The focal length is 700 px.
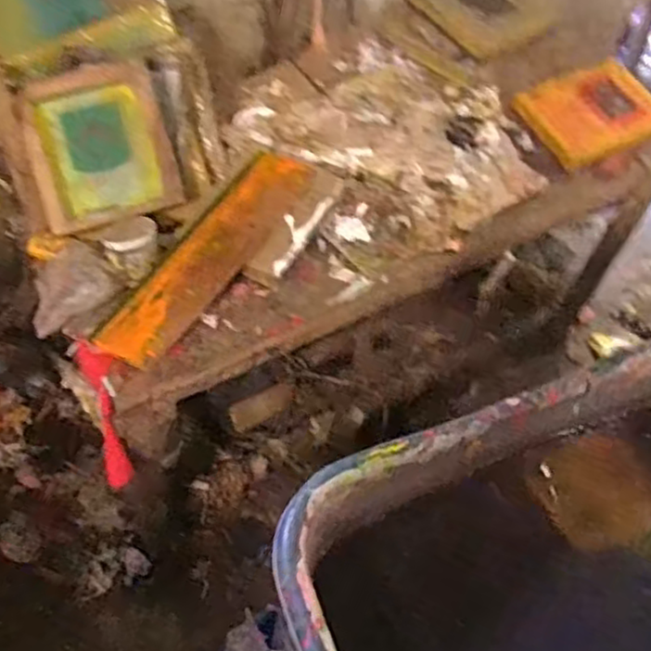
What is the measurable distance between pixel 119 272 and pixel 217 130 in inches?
16.04

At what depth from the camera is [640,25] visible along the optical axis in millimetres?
2587

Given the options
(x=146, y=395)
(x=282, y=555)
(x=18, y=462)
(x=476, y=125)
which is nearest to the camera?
(x=282, y=555)

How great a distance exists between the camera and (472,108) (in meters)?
1.584

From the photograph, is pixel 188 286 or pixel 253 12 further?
pixel 253 12

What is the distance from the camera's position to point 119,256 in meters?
1.242

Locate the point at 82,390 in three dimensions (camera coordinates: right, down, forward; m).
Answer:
(-0.476, 0.128, 1.344)

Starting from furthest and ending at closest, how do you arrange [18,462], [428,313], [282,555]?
[428,313]
[18,462]
[282,555]

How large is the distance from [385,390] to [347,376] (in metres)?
0.112

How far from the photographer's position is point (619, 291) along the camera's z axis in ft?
7.433

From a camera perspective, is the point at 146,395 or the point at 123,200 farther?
the point at 123,200

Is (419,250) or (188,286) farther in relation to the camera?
(419,250)

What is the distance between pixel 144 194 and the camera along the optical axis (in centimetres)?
136.3

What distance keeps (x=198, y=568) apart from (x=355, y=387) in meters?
0.630

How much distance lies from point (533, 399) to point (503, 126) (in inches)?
42.85

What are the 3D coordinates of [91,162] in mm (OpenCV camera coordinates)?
(-451, -313, 1337)

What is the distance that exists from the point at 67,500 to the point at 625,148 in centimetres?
145.4

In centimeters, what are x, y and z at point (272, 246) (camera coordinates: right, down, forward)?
(-9.4, -13.8, 123.0)

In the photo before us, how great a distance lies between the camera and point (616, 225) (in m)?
1.753

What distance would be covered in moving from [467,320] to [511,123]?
56.9cm

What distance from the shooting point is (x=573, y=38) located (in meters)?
2.401

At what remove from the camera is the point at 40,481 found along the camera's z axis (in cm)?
167.3

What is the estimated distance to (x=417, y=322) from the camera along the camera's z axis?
1945 mm
